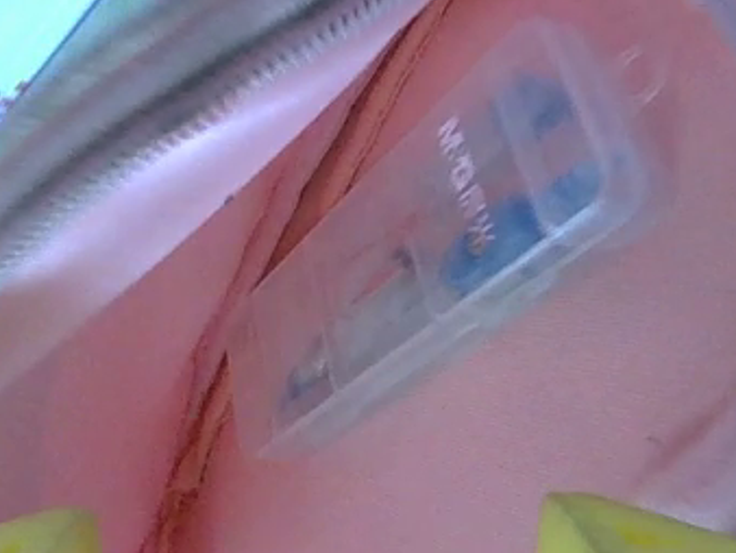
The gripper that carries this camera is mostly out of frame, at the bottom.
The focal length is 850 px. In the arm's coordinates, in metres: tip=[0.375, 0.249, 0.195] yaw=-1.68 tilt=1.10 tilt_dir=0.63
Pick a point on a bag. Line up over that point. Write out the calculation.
Bag: pixel (538, 7)
Going straight down, the gripper lands at: (728, 501)
Gap right in the picture ≈ -0.026 m
Gap up in the picture ≈ 0.105 m
Picture right, in the arm's axes = (cos(yaw), sin(yaw)) = (cos(-1.68), sin(-1.68)) = (-0.109, -0.994)
Picture up, in the arm's axes = (-sin(yaw), cos(yaw)) = (0.994, -0.109)
Move = gap right * picture right + gap up * picture up = -0.026 * (-0.109, -0.994) + 0.105 * (0.994, -0.109) = (0.107, 0.014) m
Target = tip + move = (0.375, 0.249) + (0.107, 0.014) = (0.482, 0.263) m
Distance to move = sqrt(0.107^2 + 0.014^2) = 0.108 m
Lined up before the move (within 0.02 m)? 0.108 >= 0.02, so no
